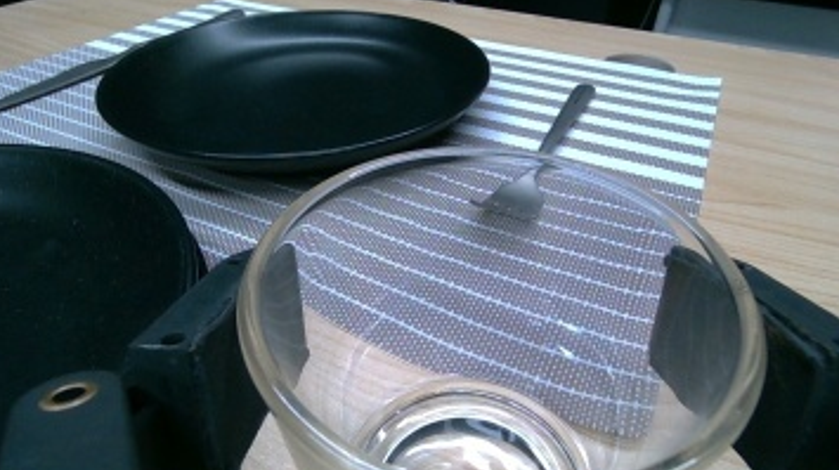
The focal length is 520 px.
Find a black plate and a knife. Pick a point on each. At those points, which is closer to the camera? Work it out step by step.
Black plate: pixel (294, 90), depth ≈ 30.7 cm
Knife: pixel (88, 69), depth ≈ 34.7 cm
Compare the depths: 30.7 < 34.7
Closer to the camera: black plate
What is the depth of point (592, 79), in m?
0.344
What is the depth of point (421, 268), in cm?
12.3
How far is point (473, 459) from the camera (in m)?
0.119
